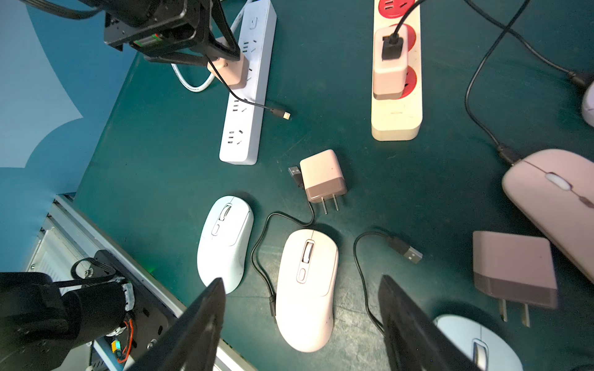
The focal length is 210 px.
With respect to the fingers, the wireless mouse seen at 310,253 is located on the right.
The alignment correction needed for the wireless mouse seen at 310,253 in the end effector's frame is 13 mm to the right and 69 mm down.
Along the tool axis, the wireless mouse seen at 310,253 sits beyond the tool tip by 92 mm.
